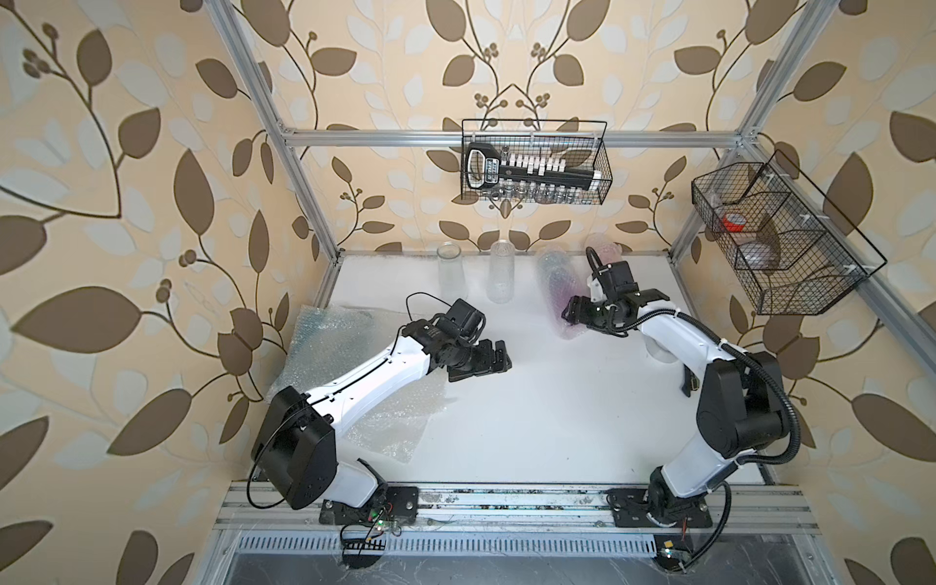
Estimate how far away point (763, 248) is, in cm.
80.0
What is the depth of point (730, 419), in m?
0.465
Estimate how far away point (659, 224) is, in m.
1.173
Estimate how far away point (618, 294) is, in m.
0.724
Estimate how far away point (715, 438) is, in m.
0.489
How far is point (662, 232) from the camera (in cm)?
119.8
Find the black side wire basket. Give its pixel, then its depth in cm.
(771, 225), 81.6 cm
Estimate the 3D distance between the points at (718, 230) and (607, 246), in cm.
32.8
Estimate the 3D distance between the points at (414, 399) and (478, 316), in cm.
35.6
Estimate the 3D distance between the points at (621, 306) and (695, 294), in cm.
67.2
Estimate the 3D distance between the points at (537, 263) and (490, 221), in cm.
20.6
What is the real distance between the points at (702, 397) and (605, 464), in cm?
42.2
